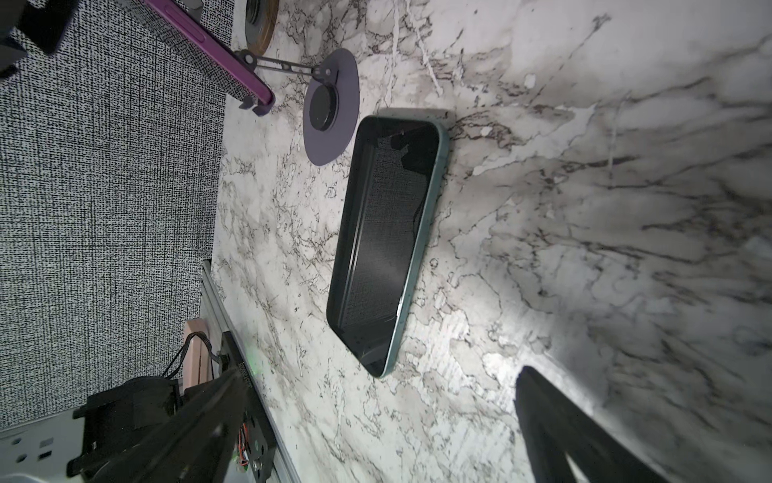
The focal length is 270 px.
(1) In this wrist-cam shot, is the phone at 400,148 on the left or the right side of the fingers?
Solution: right
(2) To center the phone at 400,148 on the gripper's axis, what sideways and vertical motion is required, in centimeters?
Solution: right 1.6 cm, then up 5.9 cm
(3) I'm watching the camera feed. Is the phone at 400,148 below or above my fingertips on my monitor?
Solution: above
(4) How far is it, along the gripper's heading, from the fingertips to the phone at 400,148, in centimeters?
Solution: approx. 9.2 cm
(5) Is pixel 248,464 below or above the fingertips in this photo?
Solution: below
